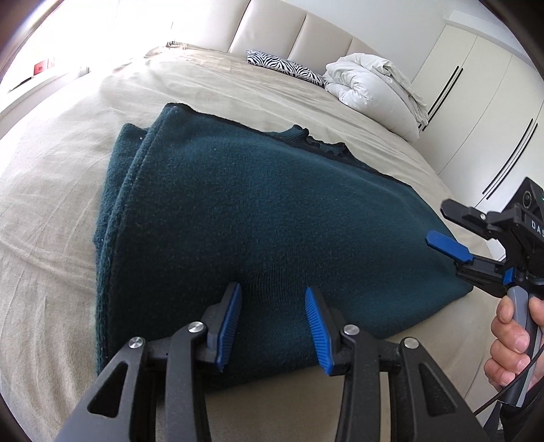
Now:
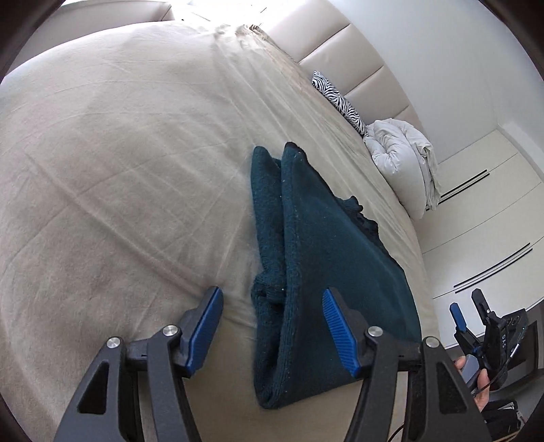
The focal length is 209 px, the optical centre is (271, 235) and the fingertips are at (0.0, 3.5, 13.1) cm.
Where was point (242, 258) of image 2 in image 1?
[91, 226]
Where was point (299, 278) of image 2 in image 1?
[118, 221]
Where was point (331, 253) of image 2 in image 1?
[223, 184]
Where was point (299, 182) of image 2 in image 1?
[171, 131]
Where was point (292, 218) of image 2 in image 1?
[137, 165]
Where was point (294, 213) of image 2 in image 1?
[143, 159]
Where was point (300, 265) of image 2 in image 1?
[128, 206]
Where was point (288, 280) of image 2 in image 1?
[107, 228]
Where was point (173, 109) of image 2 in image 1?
[55, 143]
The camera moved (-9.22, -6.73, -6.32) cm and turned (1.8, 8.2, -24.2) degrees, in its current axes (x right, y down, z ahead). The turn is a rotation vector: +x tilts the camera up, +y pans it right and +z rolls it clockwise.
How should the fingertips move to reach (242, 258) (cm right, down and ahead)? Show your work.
In image 1: (91, 226)
Lens distortion: too large to triangulate
Depth by eye ≈ 13.9 cm
Right of the camera = (x - centre x) · depth / focal length = (242 - 271) · 13.9 / 209 = -1.9 cm
Down from the camera = (y - centre y) · depth / focal length = (258 - 235) · 13.9 / 209 = 1.5 cm
Offset = (right, down, depth) - fingertips = (-1.9, 1.5, 13.9) - (0.0, 3.5, 13.1) = (-1.9, -2.0, 0.8) cm
If I closed now, would that point be between the fingertips? maybe
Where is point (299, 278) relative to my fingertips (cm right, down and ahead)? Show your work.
In image 1: (118, 221)
Lens distortion: too large to triangulate
Depth by eye ≈ 13.8 cm
Right of the camera = (x - centre x) · depth / focal length = (299 - 271) · 13.8 / 209 = 1.8 cm
Down from the camera = (y - centre y) · depth / focal length = (278 - 235) · 13.8 / 209 = 2.8 cm
Offset = (right, down, depth) - fingertips = (1.8, 2.8, 13.8) - (0.0, 3.5, 13.1) = (1.8, -0.7, 0.7) cm
If I closed now, would that point be between the fingertips? maybe
